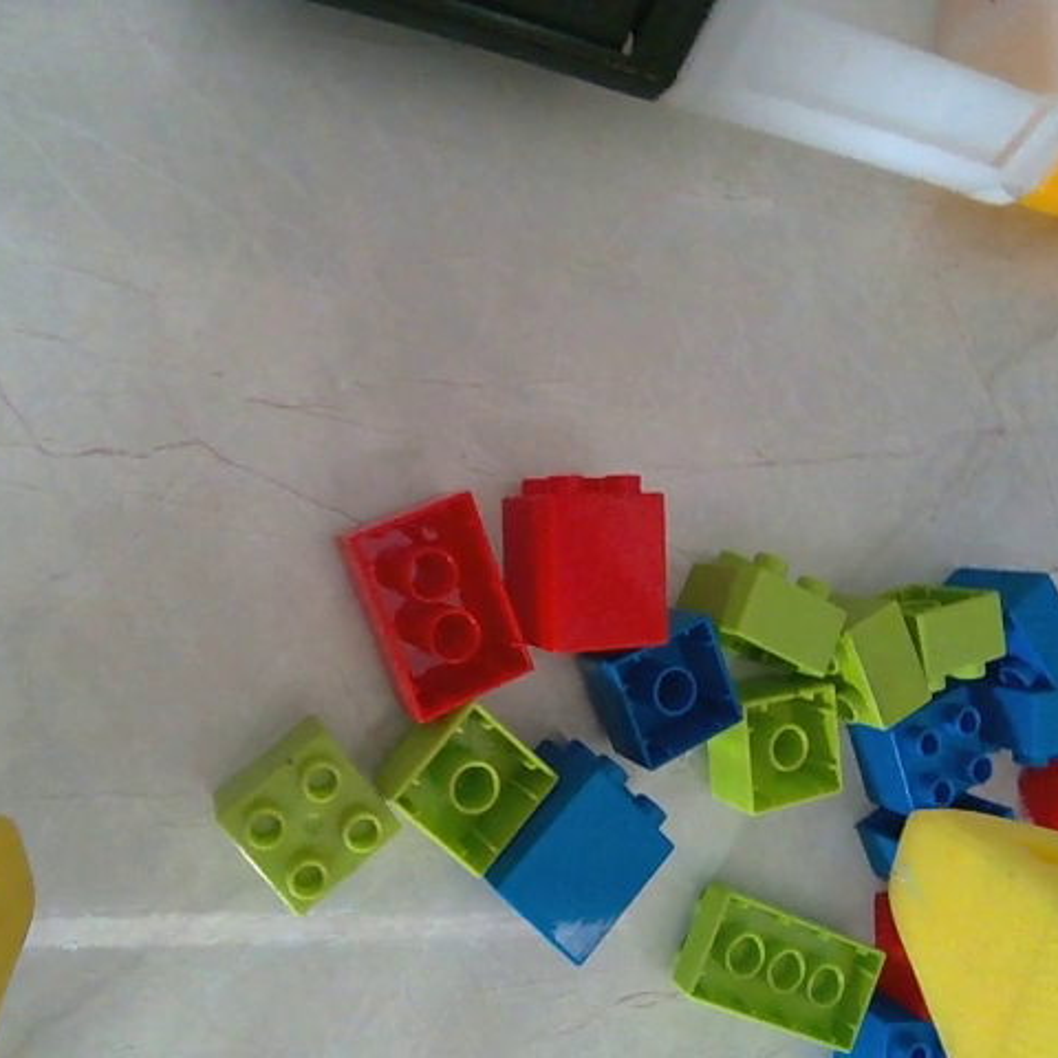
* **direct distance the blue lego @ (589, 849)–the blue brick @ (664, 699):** 0.05 meters
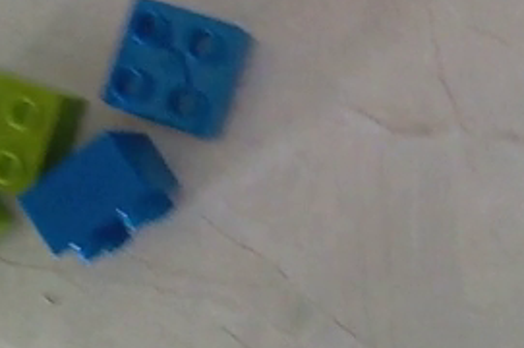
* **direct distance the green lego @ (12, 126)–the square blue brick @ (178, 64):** 0.05 meters
